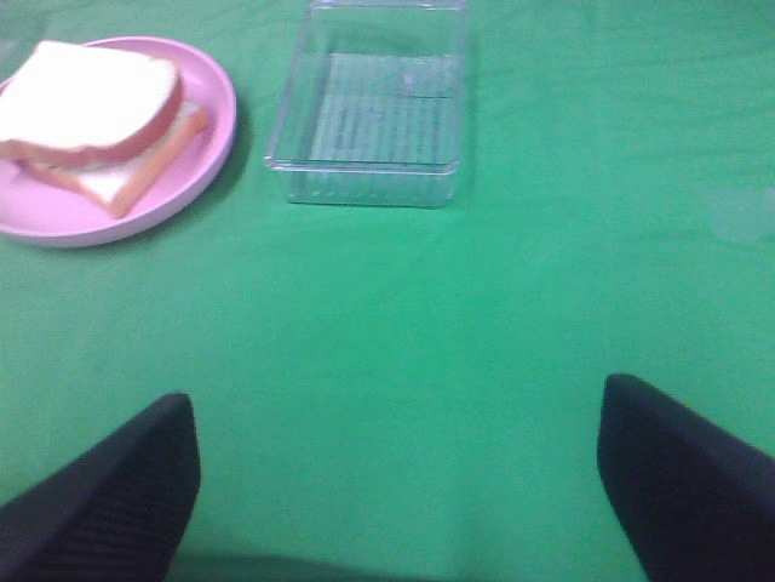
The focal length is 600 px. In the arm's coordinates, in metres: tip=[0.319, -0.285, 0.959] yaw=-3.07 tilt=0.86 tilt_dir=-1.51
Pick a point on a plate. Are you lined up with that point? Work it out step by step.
Plate: pixel (44, 215)
Where the gripper would land if lowered straight down: (380, 555)
Error right in the image ≈ -0.241 m
Error up in the image ≈ 0.226 m
Image right, in the arm's axes = (cos(yaw), sin(yaw)) = (cos(-3.07), sin(-3.07)) = (-0.997, -0.072)
Image up, in the arm's axes = (-sin(yaw), cos(yaw)) = (0.072, -0.997)
Move = error right × image right + error up × image up = -0.241 × (-0.997, -0.072) + 0.226 × (0.072, -0.997) = (0.257, -0.208) m
New position = tip + move = (0.319, -0.285) + (0.257, -0.208) = (0.576, -0.493) m
Length of the move = √(0.257² + (-0.208)²) = 0.331 m
Lined up (within 0.02 m)? 0.331 ≥ 0.02, so no
